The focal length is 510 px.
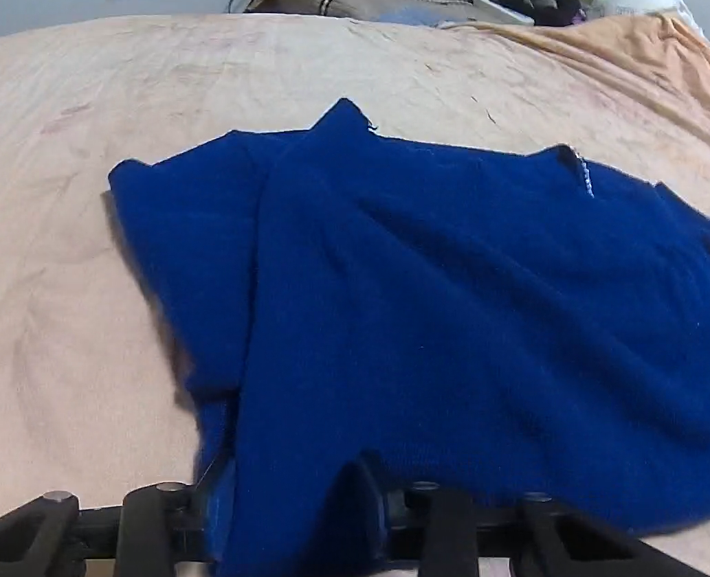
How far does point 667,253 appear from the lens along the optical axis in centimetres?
28.4

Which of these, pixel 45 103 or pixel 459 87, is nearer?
pixel 45 103

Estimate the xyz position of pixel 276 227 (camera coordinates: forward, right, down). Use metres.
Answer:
(0.217, -0.033, -0.026)

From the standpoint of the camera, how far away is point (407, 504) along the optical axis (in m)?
0.099

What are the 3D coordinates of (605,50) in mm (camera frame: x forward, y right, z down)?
(711, 417, -396)

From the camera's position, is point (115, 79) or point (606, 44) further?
point (606, 44)

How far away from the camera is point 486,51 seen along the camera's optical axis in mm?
638

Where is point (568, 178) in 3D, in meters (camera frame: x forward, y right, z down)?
(0.363, 0.163, -0.085)

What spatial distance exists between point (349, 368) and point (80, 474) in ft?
0.313

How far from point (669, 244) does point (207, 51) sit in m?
0.432

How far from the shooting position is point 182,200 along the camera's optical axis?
23.8 cm

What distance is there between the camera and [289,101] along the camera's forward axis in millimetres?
380

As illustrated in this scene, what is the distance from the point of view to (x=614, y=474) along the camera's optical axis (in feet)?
0.516

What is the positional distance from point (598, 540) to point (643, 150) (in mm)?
523

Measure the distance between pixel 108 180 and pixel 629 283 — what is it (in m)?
0.283

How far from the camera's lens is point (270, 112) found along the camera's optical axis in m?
0.357

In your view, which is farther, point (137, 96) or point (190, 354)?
point (137, 96)

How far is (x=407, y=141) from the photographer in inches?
13.88

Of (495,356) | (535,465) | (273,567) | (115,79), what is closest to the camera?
(273,567)

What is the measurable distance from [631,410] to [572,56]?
66.7cm

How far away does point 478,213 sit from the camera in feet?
0.904

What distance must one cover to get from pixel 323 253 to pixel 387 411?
7.7 cm

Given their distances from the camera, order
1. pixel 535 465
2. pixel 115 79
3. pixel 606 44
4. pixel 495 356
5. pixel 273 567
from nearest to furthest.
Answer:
pixel 273 567 → pixel 535 465 → pixel 495 356 → pixel 115 79 → pixel 606 44
